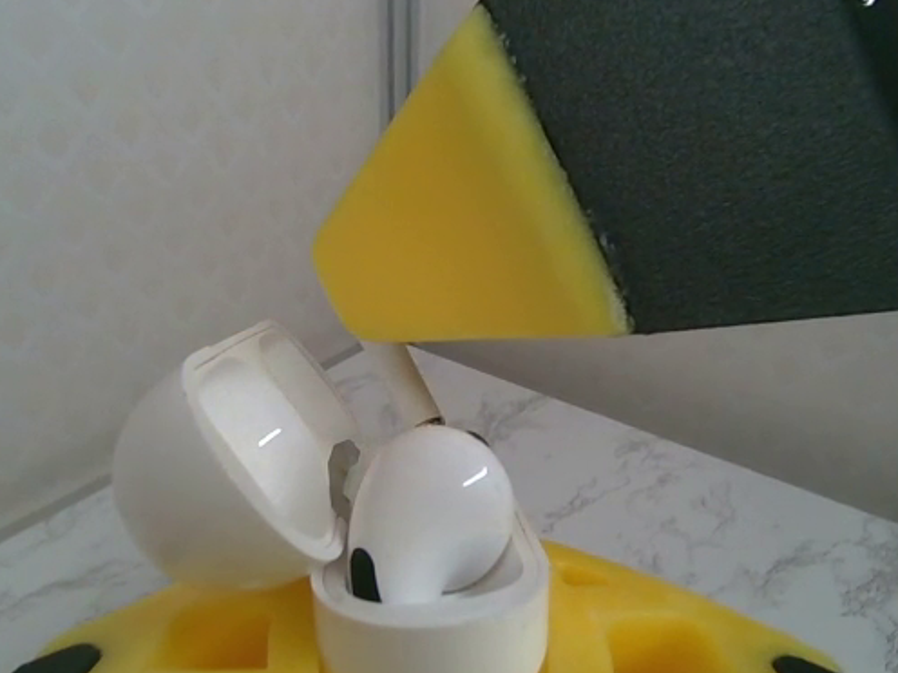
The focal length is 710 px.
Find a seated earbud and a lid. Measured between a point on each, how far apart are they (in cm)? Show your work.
Seated earbud: at (435, 512), depth ≈ 6.0 cm
Lid: at (221, 478), depth ≈ 5.2 cm
Gap in the image plane ≈ 1.6 cm
Depth gap = 6.0 - 5.2 = 0.8 cm
Straight-line distance = √(gap in the image plane² + depth gap²) = √(1.6² + 0.8²) = 1.8 cm
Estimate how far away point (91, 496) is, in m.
0.624
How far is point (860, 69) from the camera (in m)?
0.065
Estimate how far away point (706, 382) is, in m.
0.749
